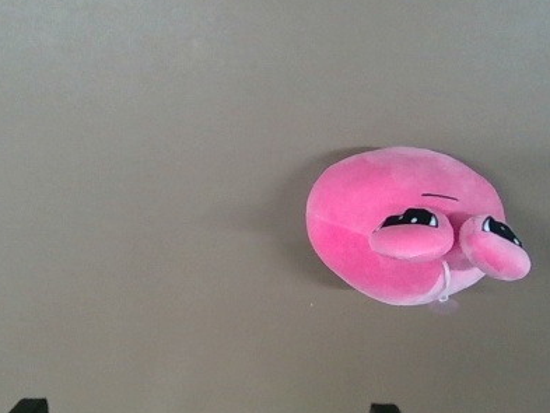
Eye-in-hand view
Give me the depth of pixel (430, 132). I'd estimate 23.5 inches.
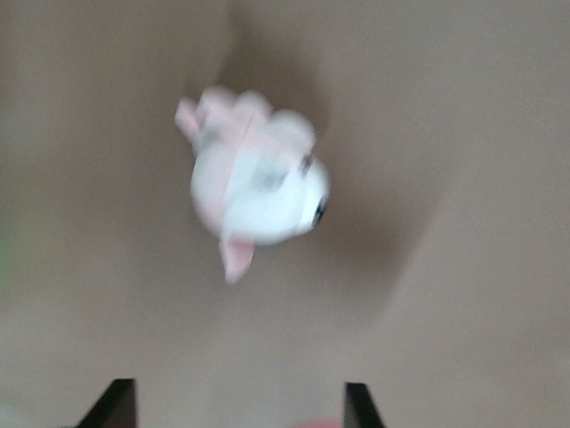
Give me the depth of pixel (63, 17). I'd estimate 19.3 inches.
